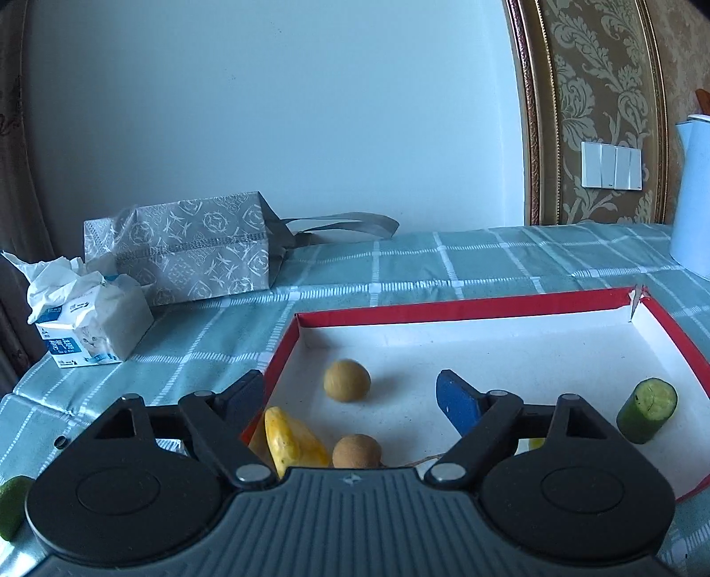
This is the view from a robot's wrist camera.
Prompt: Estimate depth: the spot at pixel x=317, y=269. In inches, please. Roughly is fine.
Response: Depth: 17 in.

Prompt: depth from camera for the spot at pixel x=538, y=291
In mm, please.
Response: 308 mm.

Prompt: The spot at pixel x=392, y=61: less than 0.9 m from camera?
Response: yep

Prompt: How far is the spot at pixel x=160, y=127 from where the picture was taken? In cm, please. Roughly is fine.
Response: Its depth is about 57 cm.

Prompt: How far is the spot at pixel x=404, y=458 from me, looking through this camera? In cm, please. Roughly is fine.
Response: That's 17 cm.

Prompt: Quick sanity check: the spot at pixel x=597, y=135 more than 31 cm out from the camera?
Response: yep

